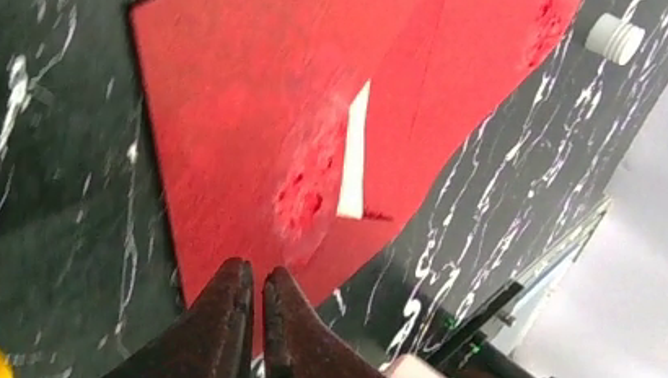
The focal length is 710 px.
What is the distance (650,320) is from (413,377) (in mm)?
407

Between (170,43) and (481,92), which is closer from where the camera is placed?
(170,43)

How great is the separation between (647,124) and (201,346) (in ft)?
2.301

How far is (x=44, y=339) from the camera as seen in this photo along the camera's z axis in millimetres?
163

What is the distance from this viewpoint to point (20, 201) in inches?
5.24

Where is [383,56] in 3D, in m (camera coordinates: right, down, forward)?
(0.014, -0.039, 0.210)

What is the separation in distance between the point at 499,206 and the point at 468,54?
190 mm

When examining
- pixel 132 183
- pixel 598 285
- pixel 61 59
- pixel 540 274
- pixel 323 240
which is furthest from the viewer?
pixel 598 285

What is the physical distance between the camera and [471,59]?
0.864 feet

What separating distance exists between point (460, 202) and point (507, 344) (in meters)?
0.480

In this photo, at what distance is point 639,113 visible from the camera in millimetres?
621

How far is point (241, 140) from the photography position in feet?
0.579

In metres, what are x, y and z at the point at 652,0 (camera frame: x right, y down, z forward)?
(0.189, -0.112, 0.438)

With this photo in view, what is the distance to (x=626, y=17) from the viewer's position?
409 mm

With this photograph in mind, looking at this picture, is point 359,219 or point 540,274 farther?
point 540,274

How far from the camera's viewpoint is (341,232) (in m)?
0.258

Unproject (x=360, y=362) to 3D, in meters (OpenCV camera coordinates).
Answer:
(0.003, 0.023, 0.092)

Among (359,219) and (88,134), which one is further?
(359,219)

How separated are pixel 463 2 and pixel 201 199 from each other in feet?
0.365

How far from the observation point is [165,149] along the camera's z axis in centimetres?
15.6

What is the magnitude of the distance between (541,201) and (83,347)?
0.402 metres

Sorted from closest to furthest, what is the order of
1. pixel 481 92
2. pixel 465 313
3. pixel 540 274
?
pixel 481 92 → pixel 465 313 → pixel 540 274

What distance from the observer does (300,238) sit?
0.765ft
